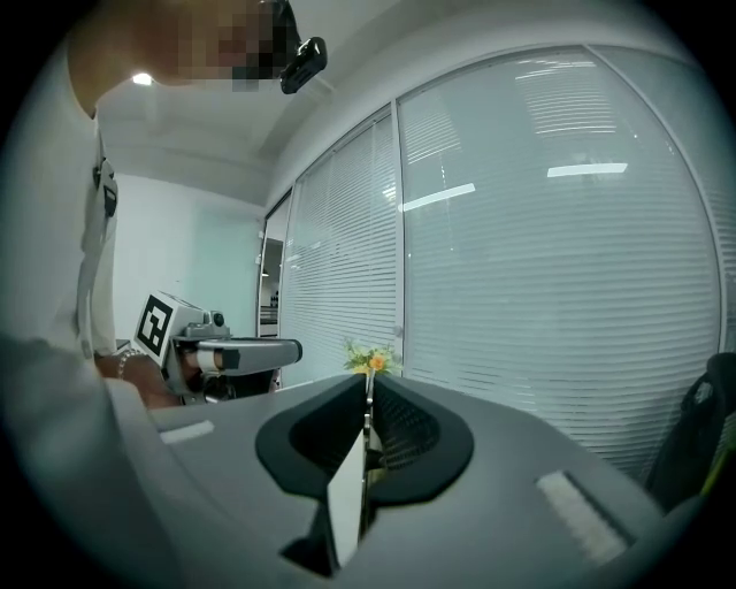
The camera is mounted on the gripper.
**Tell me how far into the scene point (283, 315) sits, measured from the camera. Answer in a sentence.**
Relative to the camera, point (283, 315) sits at a depth of 127.9 cm.

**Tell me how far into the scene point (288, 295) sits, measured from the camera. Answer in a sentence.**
Relative to the camera, point (288, 295) sits at a depth of 125.3 cm.

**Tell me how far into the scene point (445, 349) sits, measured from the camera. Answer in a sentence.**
Relative to the camera, point (445, 349) sits at a depth of 49.3 cm.

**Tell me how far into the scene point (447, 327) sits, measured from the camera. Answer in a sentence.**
Relative to the camera, point (447, 327) sits at a depth of 49.7 cm.

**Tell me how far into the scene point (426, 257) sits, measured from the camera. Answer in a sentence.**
Relative to the camera, point (426, 257) sits at a depth of 56.8 cm.

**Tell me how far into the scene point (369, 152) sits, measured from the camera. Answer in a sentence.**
Relative to the camera, point (369, 152) sits at a depth of 83.1 cm.

